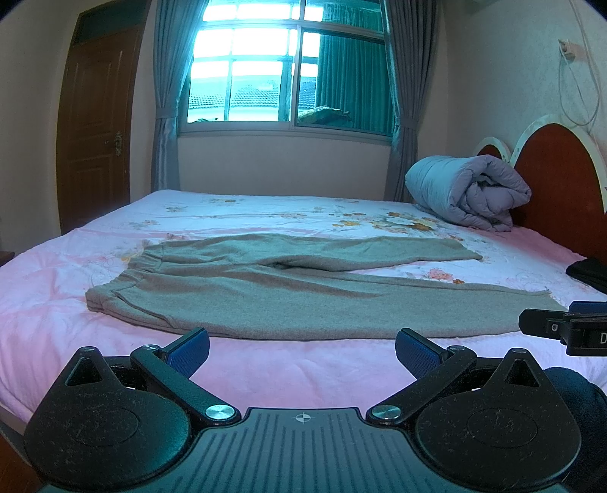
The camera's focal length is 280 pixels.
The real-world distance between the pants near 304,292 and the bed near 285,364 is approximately 17.4 cm.
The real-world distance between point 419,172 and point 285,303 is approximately 129.6 cm.
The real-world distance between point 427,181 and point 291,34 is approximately 161.4 cm.
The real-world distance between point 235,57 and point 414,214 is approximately 179.2 cm.
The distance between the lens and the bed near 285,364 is 29.4 cm.
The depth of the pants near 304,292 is 45.5 cm.
